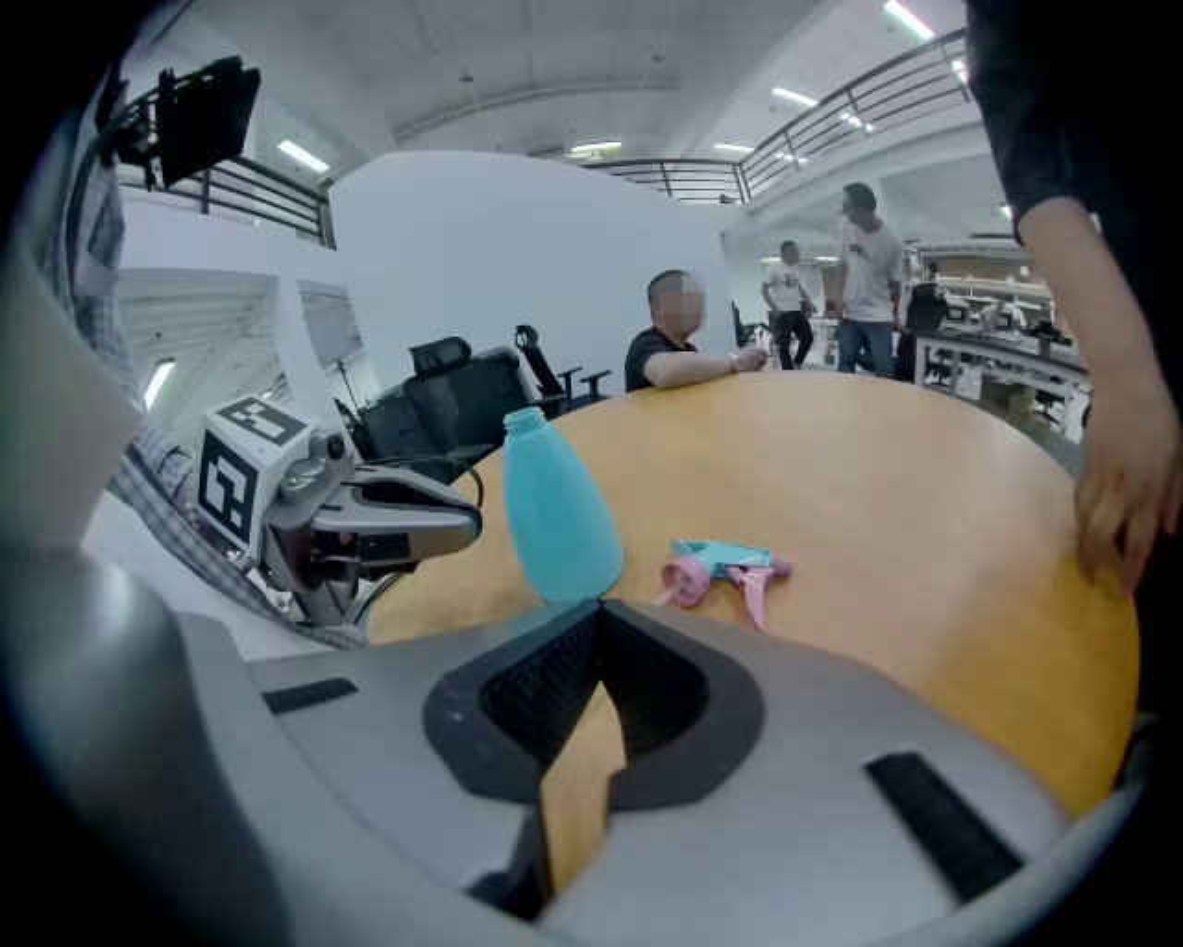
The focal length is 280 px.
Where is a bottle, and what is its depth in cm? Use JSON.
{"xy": [553, 515], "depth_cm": 18.5}
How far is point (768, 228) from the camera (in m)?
3.376
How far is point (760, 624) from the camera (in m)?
0.132
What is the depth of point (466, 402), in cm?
153.7
